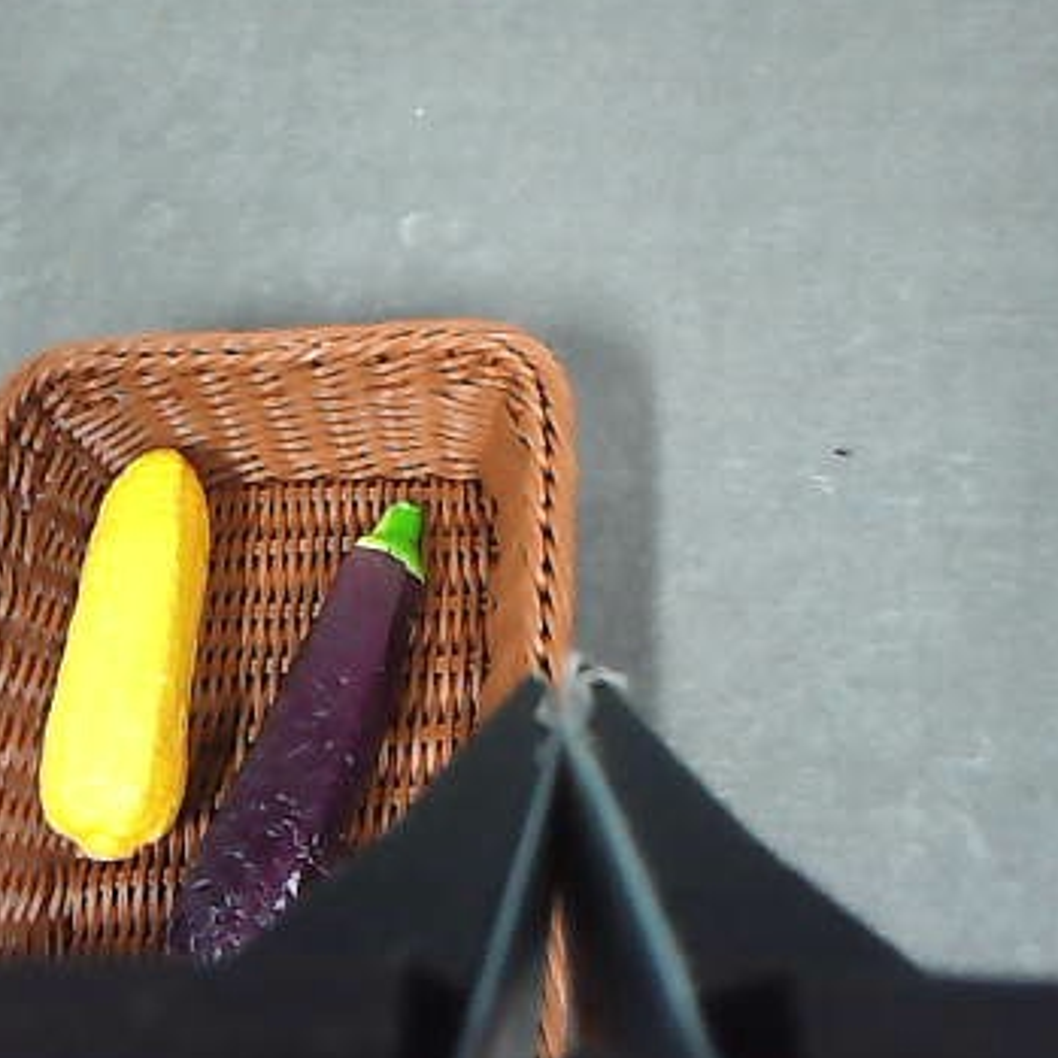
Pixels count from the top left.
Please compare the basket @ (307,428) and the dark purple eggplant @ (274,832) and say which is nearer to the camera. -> The dark purple eggplant
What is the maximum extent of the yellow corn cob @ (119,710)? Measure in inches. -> ~5.0 inches
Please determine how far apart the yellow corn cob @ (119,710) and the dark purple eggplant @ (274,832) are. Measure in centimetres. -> ~6.1 centimetres
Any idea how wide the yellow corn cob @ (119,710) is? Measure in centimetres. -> ~3.7 centimetres
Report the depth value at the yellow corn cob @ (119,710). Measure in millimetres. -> ~406 millimetres
